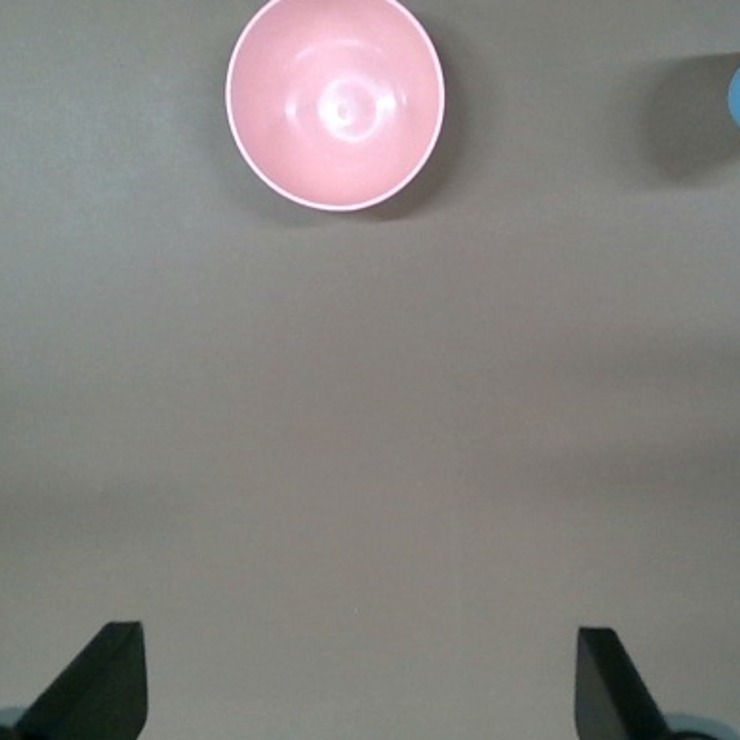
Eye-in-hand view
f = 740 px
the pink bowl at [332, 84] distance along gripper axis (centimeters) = 35.3
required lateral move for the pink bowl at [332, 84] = left
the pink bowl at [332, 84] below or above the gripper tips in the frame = above
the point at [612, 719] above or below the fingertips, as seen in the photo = below
